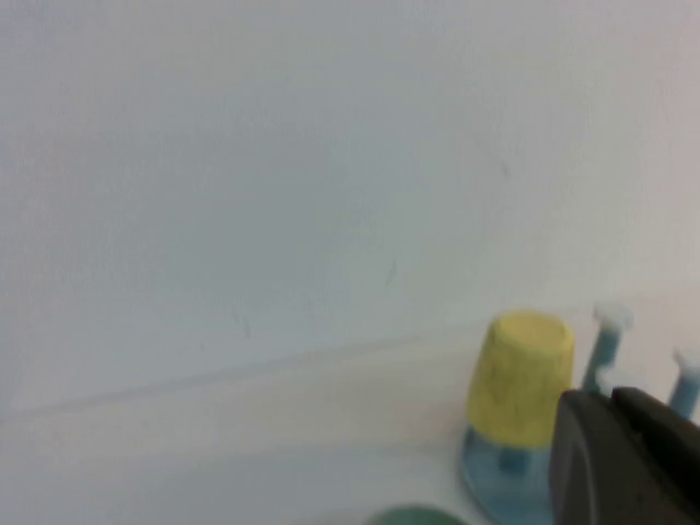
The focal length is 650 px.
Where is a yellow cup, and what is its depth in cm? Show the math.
Pixel: (521, 377)
Endpoints: (501, 443), (543, 314)
Span in pixels = sqrt((543 - 501)^2 + (443 - 314)^2) = 136 px
Real span: about 10.0 cm
Depth = focal length * real span / span in pixels = 650 * 10.0 / 136 = 47.8 cm
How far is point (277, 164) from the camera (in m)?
0.55
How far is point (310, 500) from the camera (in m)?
0.50
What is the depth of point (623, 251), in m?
0.73
